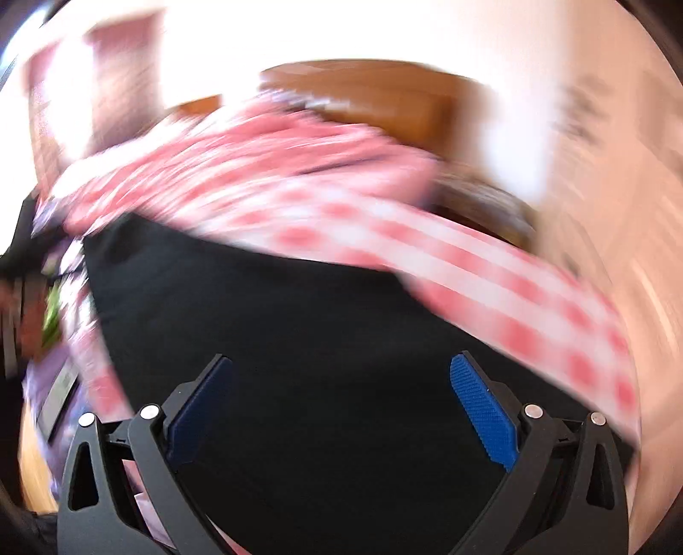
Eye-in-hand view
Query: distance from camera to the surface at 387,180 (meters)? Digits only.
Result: 0.94
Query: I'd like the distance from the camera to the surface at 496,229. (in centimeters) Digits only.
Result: 124
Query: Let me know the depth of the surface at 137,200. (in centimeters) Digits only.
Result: 50
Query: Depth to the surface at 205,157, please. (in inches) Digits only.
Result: 31
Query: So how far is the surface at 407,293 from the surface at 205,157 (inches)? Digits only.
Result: 35
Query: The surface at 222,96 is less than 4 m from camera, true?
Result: Yep
